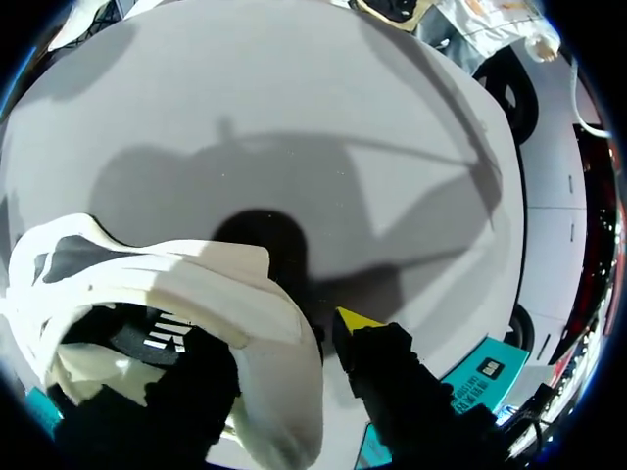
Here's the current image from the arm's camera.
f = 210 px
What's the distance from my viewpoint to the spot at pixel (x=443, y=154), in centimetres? 20.5
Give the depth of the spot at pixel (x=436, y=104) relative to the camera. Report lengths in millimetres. 203
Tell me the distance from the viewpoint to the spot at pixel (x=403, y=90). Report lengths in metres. 0.183
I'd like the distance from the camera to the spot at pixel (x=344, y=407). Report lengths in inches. 7.2
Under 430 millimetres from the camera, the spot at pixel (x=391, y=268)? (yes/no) Yes
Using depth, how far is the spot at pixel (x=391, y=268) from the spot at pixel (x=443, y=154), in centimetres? 16.3
